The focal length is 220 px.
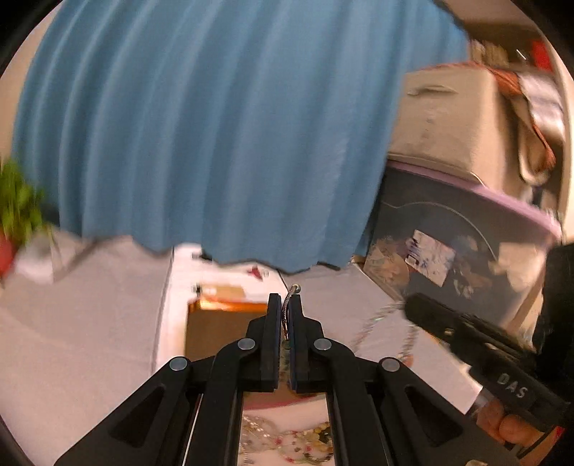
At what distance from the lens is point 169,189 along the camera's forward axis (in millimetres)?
503

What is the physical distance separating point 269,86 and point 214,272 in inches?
20.18

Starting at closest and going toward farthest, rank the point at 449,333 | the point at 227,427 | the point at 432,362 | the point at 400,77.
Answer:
the point at 227,427
the point at 449,333
the point at 432,362
the point at 400,77

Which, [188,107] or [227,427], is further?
[188,107]

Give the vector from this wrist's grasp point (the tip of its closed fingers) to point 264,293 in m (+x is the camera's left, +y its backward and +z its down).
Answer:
(0.054, -0.430, 0.096)

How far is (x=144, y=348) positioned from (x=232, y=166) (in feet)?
1.451

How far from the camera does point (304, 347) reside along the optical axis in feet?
0.254

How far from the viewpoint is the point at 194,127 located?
1.573 feet

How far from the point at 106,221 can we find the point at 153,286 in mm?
263

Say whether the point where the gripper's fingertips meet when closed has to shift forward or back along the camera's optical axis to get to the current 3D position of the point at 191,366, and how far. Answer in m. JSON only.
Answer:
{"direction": "back", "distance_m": 0.064}

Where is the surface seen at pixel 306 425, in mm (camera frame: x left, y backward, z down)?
(-31, -247, 274)

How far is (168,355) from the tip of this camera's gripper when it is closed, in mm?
306

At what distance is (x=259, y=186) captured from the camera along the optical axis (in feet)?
1.836

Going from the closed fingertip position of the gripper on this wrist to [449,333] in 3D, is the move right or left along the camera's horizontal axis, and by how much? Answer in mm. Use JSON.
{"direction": "right", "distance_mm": 97}

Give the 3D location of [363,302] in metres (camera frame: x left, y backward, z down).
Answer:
(-0.234, -0.616, 0.176)

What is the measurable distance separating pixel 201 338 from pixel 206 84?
23.42 inches

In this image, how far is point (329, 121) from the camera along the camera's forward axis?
0.497 meters

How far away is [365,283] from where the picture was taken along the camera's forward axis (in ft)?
2.378

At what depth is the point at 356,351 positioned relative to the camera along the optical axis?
426mm

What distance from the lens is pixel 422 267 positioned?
56.4 cm

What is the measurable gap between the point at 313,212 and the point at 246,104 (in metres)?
0.337

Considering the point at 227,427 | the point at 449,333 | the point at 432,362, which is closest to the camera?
the point at 227,427

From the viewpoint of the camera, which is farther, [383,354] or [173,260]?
[173,260]

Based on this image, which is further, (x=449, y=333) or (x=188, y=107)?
(x=188, y=107)

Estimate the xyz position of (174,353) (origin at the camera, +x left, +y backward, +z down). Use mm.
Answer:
(192, -313, 190)

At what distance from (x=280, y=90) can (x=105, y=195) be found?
543 millimetres

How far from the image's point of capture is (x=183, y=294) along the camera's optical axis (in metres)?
0.465
